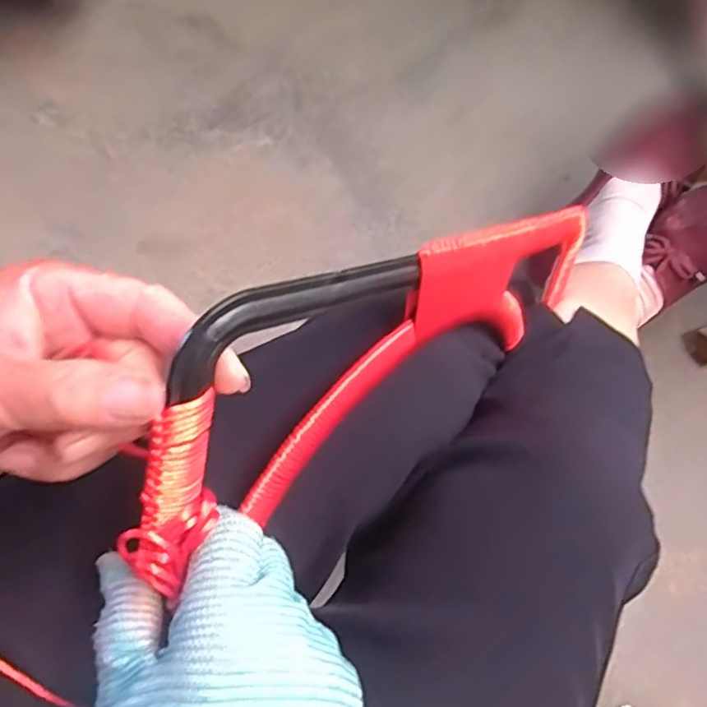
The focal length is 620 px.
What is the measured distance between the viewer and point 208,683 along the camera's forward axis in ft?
0.627

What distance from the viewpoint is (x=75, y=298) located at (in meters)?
0.211

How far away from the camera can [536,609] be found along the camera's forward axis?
0.824ft

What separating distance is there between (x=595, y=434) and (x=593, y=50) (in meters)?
0.820

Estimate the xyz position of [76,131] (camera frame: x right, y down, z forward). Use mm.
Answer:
(-378, -303, 852)

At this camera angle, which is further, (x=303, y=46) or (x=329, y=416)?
(x=303, y=46)

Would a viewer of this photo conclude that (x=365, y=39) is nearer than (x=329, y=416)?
No

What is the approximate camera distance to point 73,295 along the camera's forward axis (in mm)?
211

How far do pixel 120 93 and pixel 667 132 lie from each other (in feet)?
2.330

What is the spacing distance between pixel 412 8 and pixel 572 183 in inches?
13.56

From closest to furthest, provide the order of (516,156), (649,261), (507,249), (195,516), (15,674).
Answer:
(195,516), (15,674), (507,249), (649,261), (516,156)

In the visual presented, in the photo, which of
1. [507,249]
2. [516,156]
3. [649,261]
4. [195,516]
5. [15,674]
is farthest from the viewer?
[516,156]

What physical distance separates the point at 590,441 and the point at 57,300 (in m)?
0.234

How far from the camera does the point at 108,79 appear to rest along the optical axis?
0.890 m

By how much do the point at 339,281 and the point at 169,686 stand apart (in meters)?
0.143

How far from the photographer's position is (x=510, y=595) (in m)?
0.254

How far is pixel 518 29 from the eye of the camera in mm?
897

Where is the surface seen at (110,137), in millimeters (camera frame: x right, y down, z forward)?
(-330, -293, 847)

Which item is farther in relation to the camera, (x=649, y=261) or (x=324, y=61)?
(x=324, y=61)

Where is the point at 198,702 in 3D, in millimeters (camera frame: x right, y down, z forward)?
(-47, 106, 190)

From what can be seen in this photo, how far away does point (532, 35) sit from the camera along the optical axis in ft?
2.948

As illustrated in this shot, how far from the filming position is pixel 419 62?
84.7 cm

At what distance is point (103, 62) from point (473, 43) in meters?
0.526
